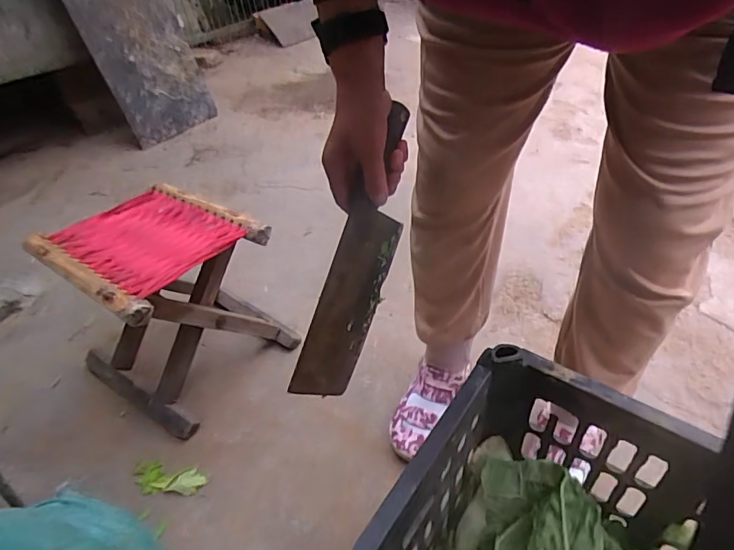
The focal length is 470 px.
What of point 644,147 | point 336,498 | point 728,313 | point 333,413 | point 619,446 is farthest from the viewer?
point 728,313

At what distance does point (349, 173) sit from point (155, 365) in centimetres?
63.4

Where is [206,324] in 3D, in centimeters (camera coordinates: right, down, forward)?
(-27.0, 8.3, 81.6)

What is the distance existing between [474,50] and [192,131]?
1.61 metres

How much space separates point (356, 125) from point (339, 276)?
0.15 meters

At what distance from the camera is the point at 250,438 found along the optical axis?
0.83 m

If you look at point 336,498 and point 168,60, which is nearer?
point 336,498

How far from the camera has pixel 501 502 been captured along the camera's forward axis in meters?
0.41

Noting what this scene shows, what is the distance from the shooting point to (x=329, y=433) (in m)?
0.82

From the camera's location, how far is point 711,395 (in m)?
0.84

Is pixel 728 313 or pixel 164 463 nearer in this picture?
pixel 164 463

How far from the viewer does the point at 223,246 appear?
2.628 feet

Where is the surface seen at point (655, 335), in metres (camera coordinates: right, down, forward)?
(0.340, 0.072, 0.537)

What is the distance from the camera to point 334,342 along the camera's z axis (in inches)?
19.94

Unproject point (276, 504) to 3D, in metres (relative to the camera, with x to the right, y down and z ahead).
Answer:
(-0.139, 0.356, 0.743)

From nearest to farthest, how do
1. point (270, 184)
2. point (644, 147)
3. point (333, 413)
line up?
point (644, 147), point (333, 413), point (270, 184)

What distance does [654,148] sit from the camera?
446mm

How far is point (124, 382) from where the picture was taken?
930 mm

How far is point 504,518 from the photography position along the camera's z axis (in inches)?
16.11

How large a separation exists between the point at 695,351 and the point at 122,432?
1.07 metres

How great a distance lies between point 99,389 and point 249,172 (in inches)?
31.85

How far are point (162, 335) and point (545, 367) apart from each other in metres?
0.78

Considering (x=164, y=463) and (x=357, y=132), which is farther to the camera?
(x=164, y=463)
